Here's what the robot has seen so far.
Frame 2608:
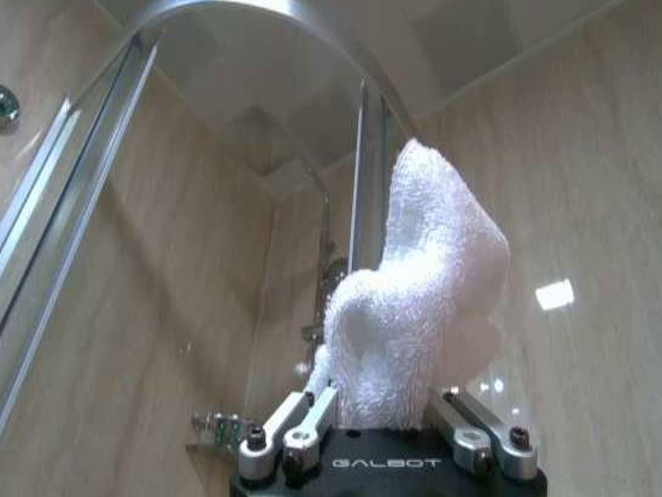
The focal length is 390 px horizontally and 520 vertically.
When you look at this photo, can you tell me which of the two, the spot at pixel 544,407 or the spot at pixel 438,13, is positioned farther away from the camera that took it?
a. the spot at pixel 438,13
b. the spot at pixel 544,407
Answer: a
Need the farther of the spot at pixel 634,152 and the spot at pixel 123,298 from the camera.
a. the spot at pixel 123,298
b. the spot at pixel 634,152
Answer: a
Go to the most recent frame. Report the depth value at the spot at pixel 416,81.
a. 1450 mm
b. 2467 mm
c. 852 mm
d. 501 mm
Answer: a
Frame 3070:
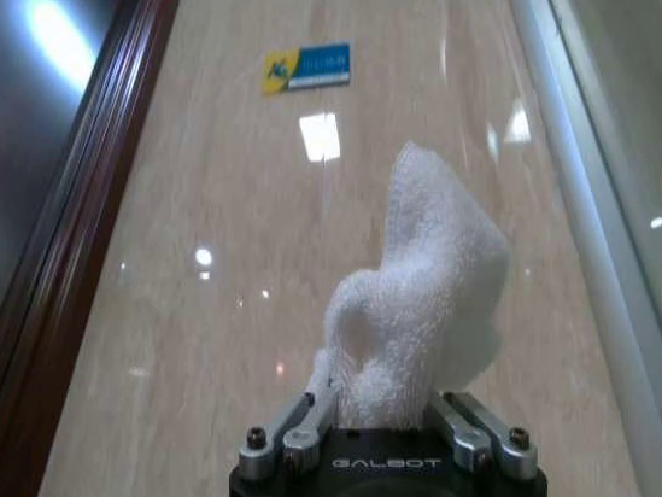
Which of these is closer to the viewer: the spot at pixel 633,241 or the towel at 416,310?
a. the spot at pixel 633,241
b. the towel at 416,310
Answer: b
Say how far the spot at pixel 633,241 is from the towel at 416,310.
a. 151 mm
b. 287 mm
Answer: b
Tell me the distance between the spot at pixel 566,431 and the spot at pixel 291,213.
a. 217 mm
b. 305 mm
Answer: b
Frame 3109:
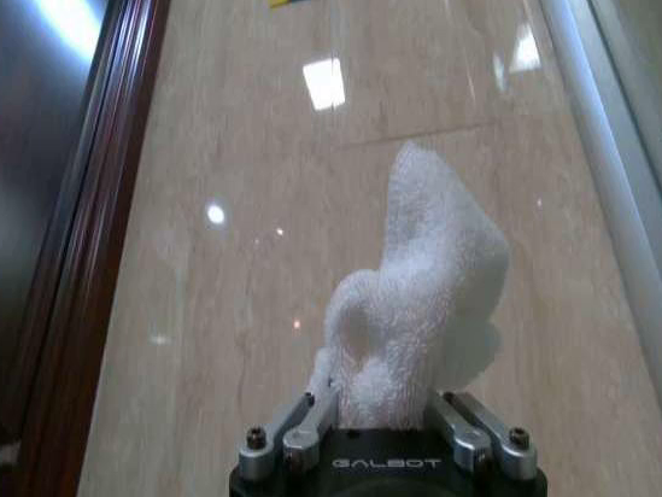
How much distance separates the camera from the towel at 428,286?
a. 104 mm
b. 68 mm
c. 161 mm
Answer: c
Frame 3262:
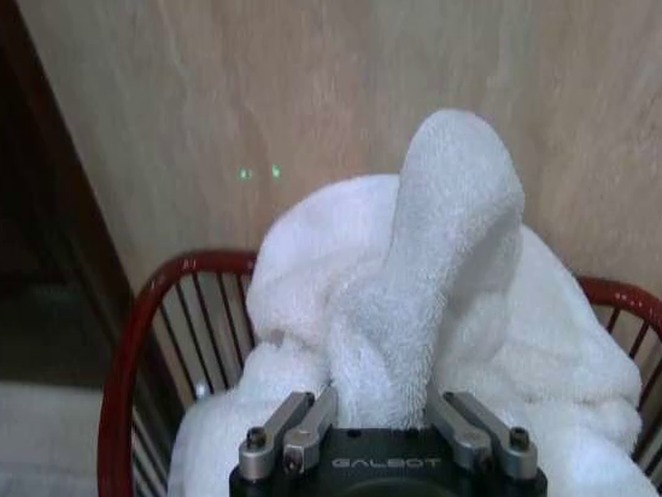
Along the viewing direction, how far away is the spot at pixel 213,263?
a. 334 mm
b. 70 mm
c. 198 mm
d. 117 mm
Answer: a
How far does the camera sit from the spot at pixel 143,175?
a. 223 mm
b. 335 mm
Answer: b
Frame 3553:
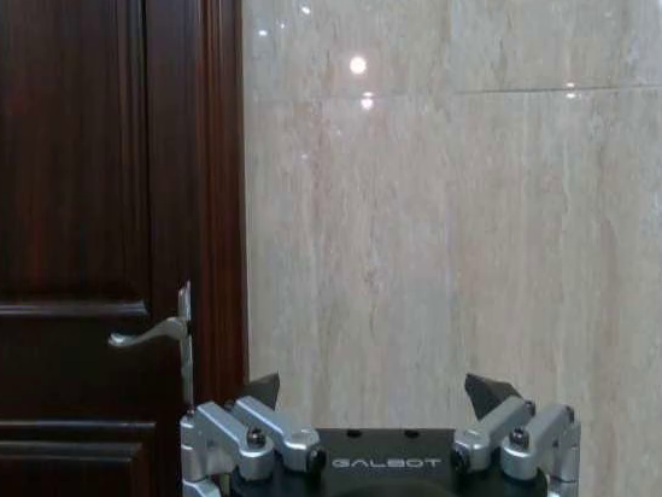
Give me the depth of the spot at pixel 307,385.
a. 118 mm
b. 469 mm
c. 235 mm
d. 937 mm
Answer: b
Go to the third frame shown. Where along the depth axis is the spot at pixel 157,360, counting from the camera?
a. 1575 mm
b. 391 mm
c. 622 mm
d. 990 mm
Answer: b
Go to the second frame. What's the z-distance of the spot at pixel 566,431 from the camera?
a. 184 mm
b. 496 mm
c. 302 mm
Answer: c
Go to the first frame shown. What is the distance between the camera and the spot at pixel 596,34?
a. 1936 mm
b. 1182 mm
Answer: b
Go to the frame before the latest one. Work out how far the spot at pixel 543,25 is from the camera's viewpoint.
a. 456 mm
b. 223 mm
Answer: b
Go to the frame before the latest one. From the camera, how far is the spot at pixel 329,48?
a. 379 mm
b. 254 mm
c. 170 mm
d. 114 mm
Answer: b
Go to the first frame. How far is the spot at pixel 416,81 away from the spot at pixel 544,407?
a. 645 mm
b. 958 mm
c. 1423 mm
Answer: b
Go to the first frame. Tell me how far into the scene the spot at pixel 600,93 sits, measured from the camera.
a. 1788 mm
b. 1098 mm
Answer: b
